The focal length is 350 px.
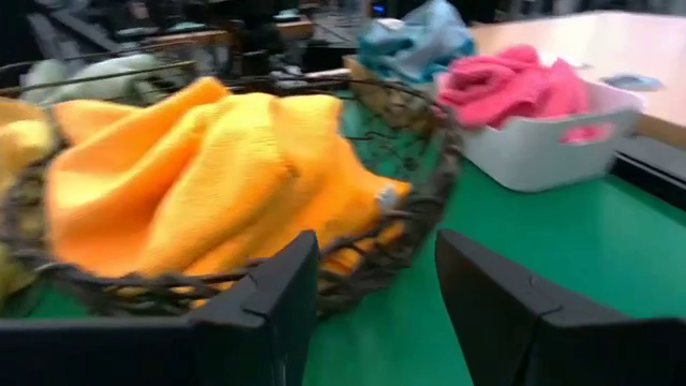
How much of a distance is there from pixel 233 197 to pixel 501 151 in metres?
0.29

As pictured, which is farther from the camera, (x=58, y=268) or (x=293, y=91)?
(x=293, y=91)

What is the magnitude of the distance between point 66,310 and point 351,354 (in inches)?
9.05

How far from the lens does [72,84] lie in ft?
1.43

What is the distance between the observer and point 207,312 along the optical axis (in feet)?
0.20

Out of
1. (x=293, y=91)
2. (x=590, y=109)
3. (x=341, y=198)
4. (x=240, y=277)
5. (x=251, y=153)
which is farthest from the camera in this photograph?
(x=293, y=91)

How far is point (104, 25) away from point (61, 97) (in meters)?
1.91

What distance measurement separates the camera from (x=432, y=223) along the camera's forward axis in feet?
0.66

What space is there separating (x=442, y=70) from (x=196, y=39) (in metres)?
1.84

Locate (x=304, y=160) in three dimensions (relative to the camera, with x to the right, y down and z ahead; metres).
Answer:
(-0.024, -0.022, 0.229)

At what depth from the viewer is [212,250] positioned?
203 mm

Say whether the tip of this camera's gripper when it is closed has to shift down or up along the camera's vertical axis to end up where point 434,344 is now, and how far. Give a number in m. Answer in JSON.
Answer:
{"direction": "down", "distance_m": 0.081}

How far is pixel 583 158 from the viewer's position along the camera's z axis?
14.07 inches

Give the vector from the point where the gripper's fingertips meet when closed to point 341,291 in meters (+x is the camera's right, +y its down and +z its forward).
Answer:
(-0.011, 0.037, 0.089)

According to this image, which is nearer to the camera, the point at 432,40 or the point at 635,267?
the point at 635,267

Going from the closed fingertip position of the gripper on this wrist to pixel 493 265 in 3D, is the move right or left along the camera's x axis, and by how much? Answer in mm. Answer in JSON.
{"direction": "right", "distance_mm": 24}

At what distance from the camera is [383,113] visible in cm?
36.8

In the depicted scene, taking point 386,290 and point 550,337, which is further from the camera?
point 386,290

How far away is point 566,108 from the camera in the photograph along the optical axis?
349mm

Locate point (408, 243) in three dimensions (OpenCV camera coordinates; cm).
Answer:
(3.8, 2.9, 19.9)

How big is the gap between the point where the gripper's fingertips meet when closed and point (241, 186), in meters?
0.11

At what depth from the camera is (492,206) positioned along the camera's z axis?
0.35 metres

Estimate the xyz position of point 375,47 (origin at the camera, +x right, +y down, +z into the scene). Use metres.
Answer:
(0.053, -0.231, 0.549)

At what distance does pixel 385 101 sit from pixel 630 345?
0.34 m

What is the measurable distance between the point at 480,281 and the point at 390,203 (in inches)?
7.82

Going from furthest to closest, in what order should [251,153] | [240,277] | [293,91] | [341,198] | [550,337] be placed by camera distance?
1. [293,91]
2. [341,198]
3. [251,153]
4. [240,277]
5. [550,337]

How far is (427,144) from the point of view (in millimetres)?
315
